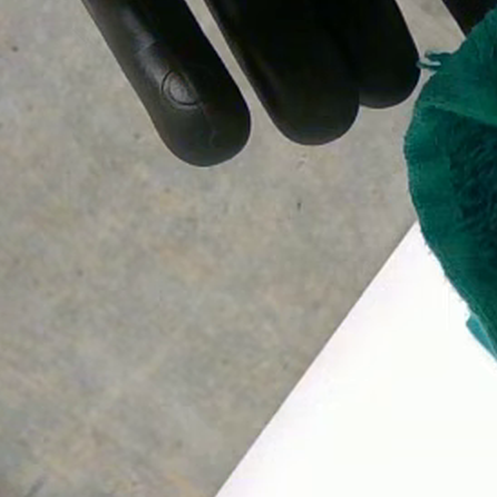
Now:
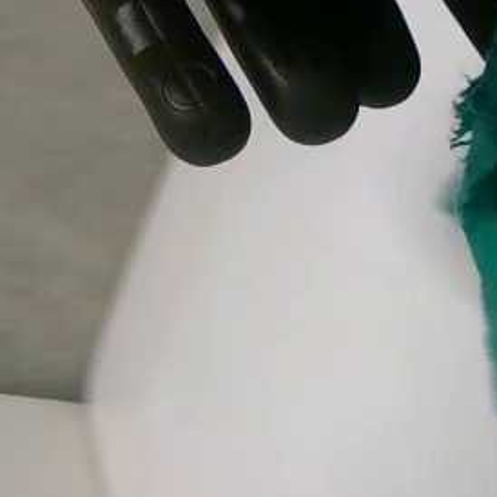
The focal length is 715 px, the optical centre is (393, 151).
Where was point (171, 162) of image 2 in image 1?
[305, 373]
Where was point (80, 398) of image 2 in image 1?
out of view
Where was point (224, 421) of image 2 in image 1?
out of view
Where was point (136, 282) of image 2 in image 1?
[240, 484]
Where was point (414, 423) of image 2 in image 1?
out of view
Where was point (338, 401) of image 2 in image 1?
out of view
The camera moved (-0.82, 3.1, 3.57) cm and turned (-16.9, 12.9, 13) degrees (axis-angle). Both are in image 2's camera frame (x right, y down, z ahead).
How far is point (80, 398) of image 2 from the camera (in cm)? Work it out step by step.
Same point in image 1: out of view, so can't triangulate
Depth ≈ 63.7 cm
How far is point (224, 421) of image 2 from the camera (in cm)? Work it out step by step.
Same point in image 1: out of view, so can't triangulate
Depth ≈ 38.7 cm
